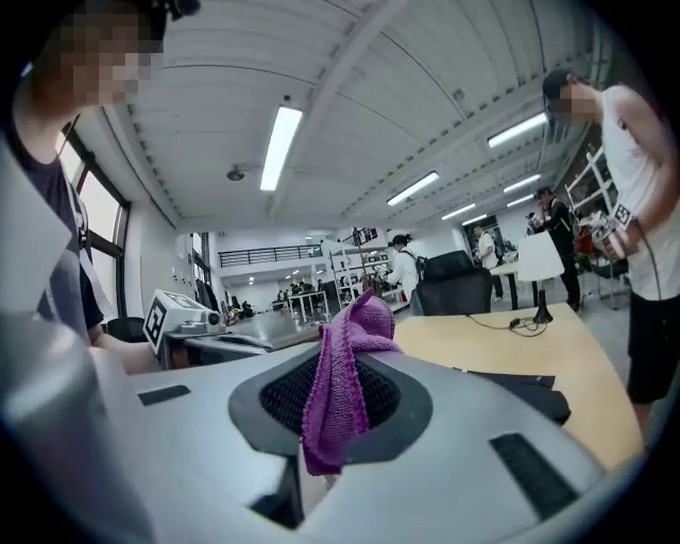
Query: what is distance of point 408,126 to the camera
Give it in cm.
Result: 164.2 centimeters
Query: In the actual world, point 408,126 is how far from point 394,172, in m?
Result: 1.036 meters
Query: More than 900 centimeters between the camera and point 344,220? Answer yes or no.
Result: no
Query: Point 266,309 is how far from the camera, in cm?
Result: 438.3 centimeters
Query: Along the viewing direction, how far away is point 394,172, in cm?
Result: 266.5 centimeters
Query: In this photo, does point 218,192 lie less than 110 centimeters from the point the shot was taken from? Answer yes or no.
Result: no
